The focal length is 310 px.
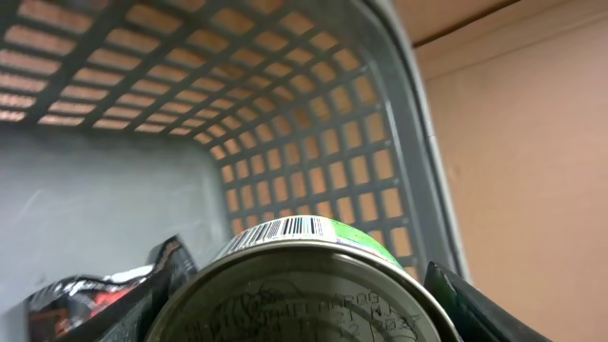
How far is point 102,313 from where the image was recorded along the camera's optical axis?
65 mm

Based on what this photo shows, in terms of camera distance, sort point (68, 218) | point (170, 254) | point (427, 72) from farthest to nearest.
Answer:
point (427, 72)
point (170, 254)
point (68, 218)

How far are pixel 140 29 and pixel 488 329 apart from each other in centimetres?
21.4

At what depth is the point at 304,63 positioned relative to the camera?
0.849 feet

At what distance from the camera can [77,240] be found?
24.9 centimetres

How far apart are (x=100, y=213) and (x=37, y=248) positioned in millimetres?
49

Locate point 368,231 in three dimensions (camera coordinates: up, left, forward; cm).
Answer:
(-5.7, -6.2, 29.5)

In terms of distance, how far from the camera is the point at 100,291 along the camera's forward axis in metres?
0.25

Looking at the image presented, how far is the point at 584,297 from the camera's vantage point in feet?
1.44

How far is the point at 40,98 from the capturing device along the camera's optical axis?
0.22 metres

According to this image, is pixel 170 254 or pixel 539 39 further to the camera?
pixel 539 39

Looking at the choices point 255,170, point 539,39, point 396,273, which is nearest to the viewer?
point 396,273

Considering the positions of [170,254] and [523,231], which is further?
[523,231]

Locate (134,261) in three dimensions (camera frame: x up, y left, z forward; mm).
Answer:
(-83, 155, 282)

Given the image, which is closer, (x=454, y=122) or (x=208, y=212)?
(x=208, y=212)

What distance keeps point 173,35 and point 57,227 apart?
0.18 m

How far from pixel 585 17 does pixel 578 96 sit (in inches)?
4.42

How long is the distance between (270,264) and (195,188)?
12.01 inches

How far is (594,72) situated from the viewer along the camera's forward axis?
1.458 feet

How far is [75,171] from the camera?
0.847 ft

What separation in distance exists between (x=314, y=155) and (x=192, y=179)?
14.4 cm

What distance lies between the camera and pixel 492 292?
502 mm

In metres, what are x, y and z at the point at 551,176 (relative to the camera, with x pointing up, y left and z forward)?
(-0.009, -0.383, 0.470)
